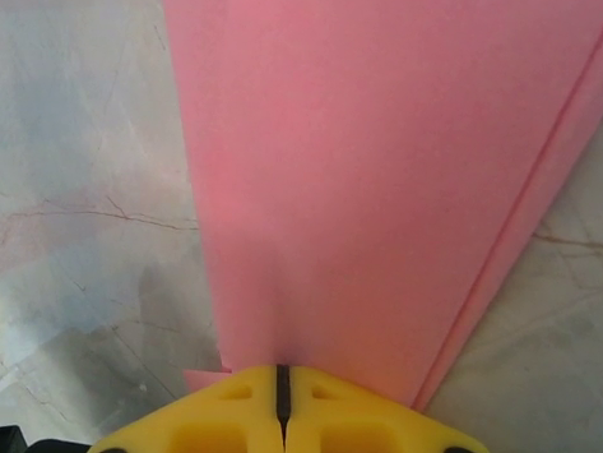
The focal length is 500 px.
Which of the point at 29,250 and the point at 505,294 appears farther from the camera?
the point at 29,250

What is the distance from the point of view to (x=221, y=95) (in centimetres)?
8.0

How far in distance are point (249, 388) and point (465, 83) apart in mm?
56

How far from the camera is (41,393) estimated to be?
0.635ft

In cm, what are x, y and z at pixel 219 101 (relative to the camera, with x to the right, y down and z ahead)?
(-1.3, -2.0, 8.0)

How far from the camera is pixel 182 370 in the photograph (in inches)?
4.73

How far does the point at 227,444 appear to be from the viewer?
7.2 centimetres

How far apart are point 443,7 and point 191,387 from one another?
0.318 ft

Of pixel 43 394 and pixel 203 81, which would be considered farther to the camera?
pixel 43 394

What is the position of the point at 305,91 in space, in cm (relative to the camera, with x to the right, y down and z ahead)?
(0.1, -1.9, 7.0)

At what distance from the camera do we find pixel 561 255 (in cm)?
5.9

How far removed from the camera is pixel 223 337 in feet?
0.328

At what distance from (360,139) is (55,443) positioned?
10.2 centimetres

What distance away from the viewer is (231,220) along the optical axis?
87 mm

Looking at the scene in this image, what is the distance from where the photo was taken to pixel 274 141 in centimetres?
7.6

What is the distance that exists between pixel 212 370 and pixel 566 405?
0.234ft

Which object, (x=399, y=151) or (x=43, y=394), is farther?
(x=43, y=394)

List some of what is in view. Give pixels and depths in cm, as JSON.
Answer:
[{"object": "pink paper", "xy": [385, 89], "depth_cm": 6.3}]
